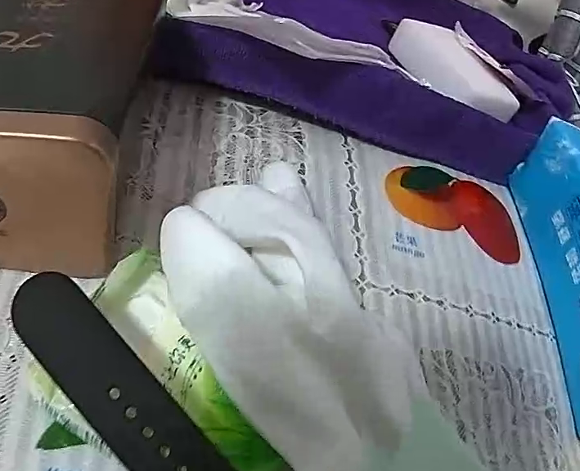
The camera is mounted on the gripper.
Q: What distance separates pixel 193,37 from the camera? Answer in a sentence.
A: The range from the camera to pixel 193,37 is 21.9 centimetres.
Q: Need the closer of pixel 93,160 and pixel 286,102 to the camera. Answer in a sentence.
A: The nearer to the camera, of pixel 93,160 and pixel 286,102, is pixel 93,160.
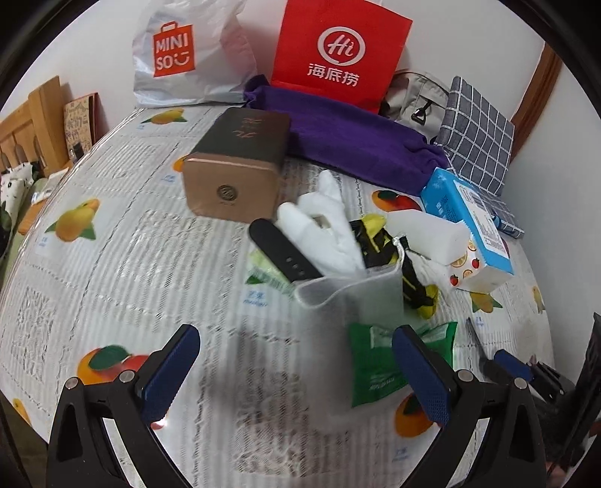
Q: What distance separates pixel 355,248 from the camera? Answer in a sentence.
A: The range from the camera to pixel 355,248 is 15.6 centimetres.
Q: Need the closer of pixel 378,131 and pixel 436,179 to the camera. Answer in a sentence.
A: The nearer to the camera, of pixel 378,131 and pixel 436,179, is pixel 436,179.
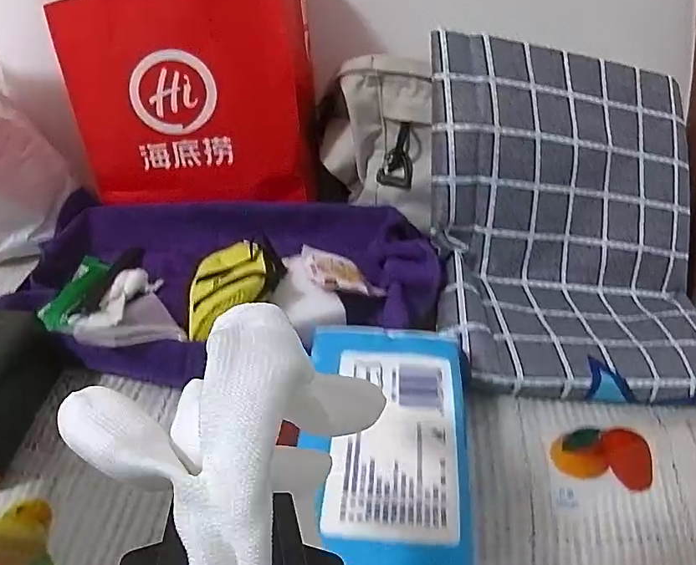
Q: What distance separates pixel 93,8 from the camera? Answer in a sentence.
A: The range from the camera to pixel 93,8 is 39.2 centimetres.
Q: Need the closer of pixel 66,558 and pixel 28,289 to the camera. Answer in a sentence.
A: The nearer to the camera, of pixel 66,558 and pixel 28,289, is pixel 66,558.
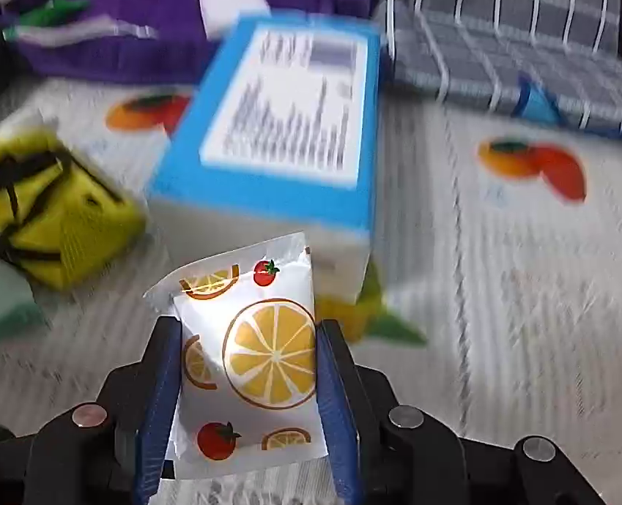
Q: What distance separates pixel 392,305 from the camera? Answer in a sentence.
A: The range from the camera to pixel 392,305 is 20.8 centimetres.
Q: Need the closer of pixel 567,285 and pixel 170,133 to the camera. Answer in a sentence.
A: The nearer to the camera, of pixel 567,285 and pixel 170,133, is pixel 567,285.
